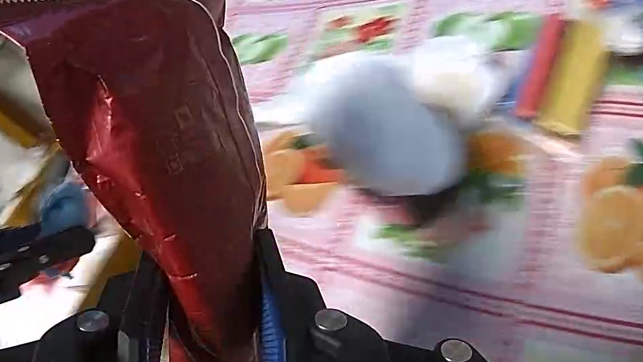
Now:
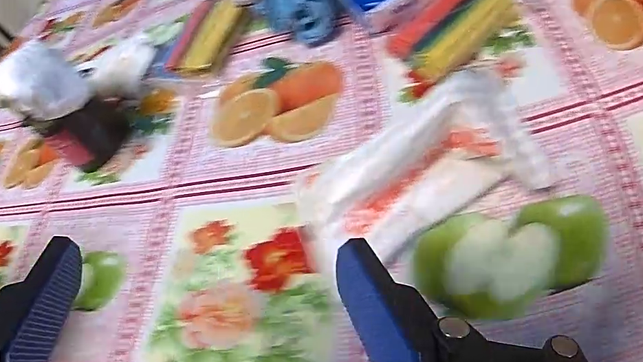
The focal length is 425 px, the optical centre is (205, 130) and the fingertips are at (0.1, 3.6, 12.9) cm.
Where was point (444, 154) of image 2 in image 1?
out of view
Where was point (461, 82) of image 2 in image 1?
out of view
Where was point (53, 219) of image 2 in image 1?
[342, 286]
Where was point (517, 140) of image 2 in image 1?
out of view
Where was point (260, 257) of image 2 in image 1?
out of view
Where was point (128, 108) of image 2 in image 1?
[462, 151]
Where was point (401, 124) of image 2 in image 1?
out of view
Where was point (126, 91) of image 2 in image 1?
[458, 124]
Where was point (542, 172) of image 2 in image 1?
out of view
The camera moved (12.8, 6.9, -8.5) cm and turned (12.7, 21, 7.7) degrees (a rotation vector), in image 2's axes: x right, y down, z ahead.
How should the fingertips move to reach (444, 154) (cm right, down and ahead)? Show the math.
Match in image 1: out of view, so can't triangulate
Depth by eye ≈ 15.9 cm
Right of the camera ≈ 10.1 cm
Down from the camera ≈ 1.0 cm
Offset = (right, down, depth) - fingertips = (10.1, 1.0, 15.9) - (0.1, 3.6, 12.9) = (10.0, -2.6, 3.0) cm
If I closed now, would that point be between the fingertips? no
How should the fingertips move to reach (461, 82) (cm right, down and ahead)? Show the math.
Match in image 1: out of view, so can't triangulate
Depth by eye ≈ 14.9 cm
Right of the camera ≈ 10.3 cm
Down from the camera ≈ -1.9 cm
Offset = (right, down, depth) - fingertips = (10.3, -1.9, 14.9) - (0.1, 3.6, 12.9) = (10.2, -5.5, 2.0) cm
If I closed now, would that point be between the fingertips? no
